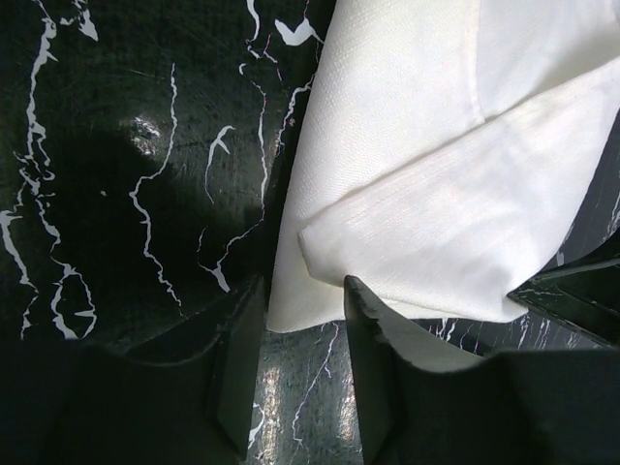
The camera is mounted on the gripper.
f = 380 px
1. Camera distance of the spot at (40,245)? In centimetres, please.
10.8cm
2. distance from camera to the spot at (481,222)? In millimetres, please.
222mm
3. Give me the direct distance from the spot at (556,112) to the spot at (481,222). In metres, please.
0.087m
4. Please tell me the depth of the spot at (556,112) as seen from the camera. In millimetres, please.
233mm
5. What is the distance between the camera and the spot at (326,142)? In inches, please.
5.7in
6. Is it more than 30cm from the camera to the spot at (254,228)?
nope
